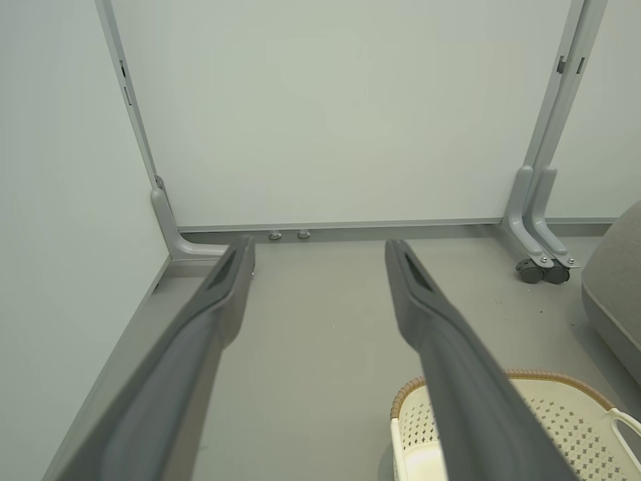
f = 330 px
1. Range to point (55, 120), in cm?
43.2 cm
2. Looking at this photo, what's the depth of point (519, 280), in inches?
33.2 in
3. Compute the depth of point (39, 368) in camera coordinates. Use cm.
40.7 cm
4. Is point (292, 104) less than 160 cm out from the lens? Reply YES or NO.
YES
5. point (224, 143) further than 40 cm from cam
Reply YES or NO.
YES
